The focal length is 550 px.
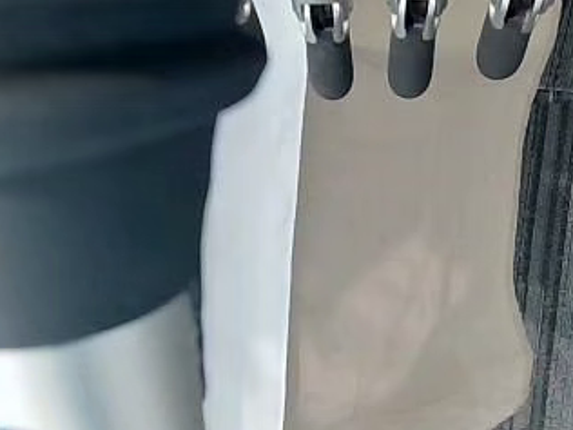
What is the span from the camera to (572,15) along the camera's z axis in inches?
23.61

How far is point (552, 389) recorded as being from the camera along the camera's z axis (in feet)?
2.100

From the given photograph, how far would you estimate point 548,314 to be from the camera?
640 millimetres

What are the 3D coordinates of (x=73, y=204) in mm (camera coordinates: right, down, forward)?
(-21, -1, 60)

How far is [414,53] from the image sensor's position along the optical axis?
17.0 centimetres

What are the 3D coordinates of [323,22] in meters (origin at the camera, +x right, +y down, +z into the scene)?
(0.010, -0.050, 0.144)

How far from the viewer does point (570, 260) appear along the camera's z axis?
0.618 m

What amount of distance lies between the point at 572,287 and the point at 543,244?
0.063m

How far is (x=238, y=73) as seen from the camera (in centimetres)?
6.4

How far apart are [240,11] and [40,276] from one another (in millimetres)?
35

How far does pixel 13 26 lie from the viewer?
5.2 cm

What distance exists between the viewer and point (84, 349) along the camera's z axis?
0.220 ft

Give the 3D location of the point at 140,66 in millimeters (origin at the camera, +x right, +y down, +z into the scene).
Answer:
(-14, -14, 57)

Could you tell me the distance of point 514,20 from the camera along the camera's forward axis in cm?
13.9

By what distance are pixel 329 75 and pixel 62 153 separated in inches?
4.68

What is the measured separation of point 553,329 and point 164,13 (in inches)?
27.26
